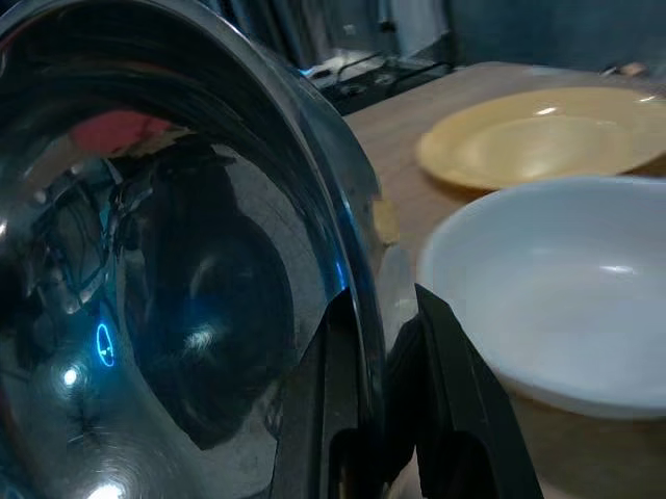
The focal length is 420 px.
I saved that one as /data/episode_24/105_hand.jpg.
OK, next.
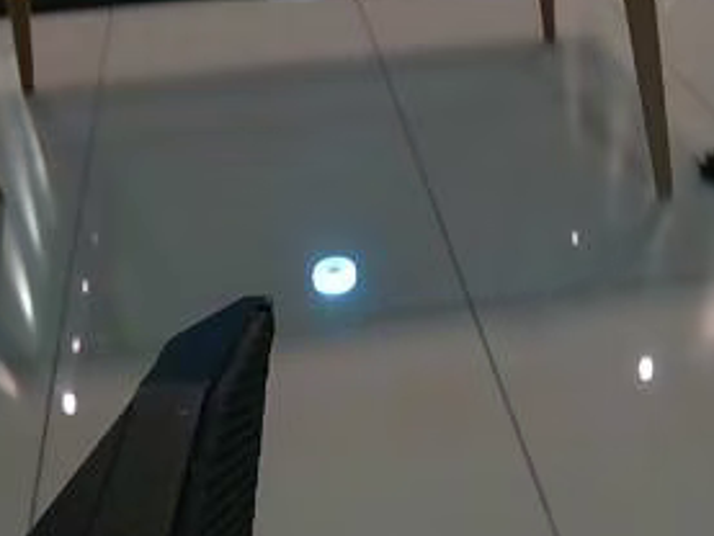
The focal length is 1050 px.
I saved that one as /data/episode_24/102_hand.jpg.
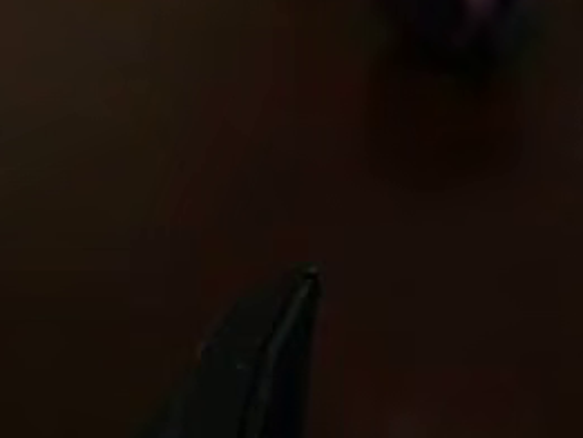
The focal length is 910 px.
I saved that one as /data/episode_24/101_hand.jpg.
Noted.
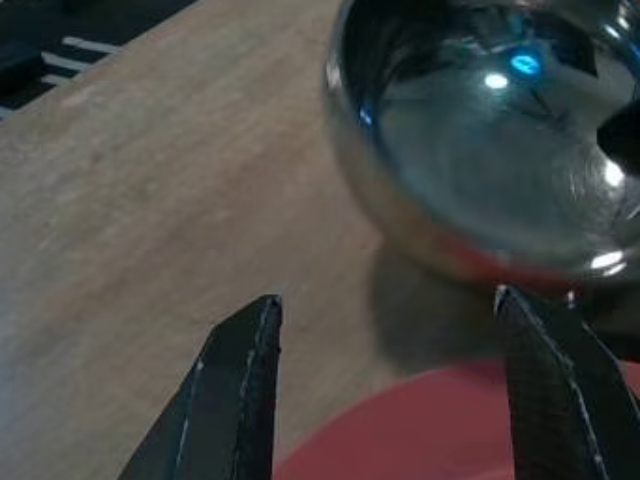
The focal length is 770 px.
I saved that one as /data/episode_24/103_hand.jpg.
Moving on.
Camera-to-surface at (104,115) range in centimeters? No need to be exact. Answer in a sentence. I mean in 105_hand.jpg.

The surface at (104,115) lies at roughly 13cm from the camera.

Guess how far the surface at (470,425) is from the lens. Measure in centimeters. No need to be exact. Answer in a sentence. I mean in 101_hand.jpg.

The z-distance from the camera to the surface at (470,425) is 25cm.

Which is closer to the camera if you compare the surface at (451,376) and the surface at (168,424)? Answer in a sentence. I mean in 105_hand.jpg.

In the comparison between the surface at (451,376) and the surface at (168,424), the closer to the camera is the surface at (451,376).

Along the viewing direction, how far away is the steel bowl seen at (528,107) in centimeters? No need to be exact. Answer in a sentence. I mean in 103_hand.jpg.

The camera's distance to the steel bowl seen at (528,107) comes out to 31cm.

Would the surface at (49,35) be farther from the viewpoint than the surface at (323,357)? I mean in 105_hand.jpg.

yes

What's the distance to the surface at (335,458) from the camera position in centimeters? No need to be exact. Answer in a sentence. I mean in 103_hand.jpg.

Judging by eye, the surface at (335,458) is 24cm from the camera.

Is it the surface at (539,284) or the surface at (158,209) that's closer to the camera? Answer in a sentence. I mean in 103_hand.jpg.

Of the surface at (539,284) and the surface at (158,209), the one in front from the camera's view is the surface at (539,284).

